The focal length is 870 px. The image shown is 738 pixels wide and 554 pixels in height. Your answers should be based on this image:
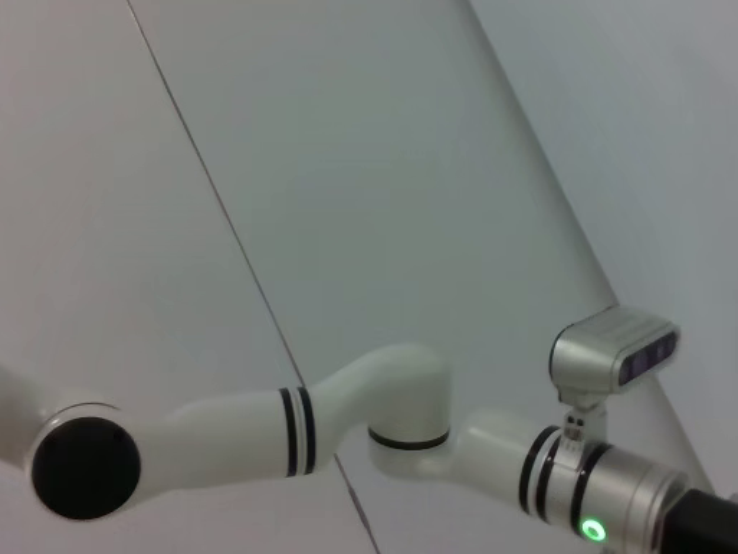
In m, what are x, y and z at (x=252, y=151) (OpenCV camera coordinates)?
(-0.139, -0.149, 1.040)

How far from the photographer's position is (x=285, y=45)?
1070 millimetres

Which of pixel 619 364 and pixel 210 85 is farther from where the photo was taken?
pixel 210 85

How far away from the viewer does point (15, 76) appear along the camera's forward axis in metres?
0.977

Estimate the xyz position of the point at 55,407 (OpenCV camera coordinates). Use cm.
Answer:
(-19.0, 7.9, 54.2)

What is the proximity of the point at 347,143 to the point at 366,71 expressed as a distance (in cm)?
9.9

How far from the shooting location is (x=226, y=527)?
3.169 ft

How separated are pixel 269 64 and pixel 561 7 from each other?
0.353m

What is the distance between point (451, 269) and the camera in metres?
1.086

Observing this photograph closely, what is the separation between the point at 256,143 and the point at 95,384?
331 millimetres

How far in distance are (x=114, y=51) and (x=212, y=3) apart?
13.1 cm

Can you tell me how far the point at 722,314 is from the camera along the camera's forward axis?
0.957 m

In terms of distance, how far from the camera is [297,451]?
0.591 metres

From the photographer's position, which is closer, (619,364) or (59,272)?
(619,364)

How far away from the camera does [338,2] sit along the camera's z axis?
1096 mm

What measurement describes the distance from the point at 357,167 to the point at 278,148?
99 millimetres

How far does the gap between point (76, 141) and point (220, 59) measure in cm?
19.3

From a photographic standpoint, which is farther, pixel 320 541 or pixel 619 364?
pixel 320 541

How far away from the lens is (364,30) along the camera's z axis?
1101 millimetres

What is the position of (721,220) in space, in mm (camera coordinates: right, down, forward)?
(372, -59, 911)

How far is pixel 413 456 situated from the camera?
64.6 centimetres
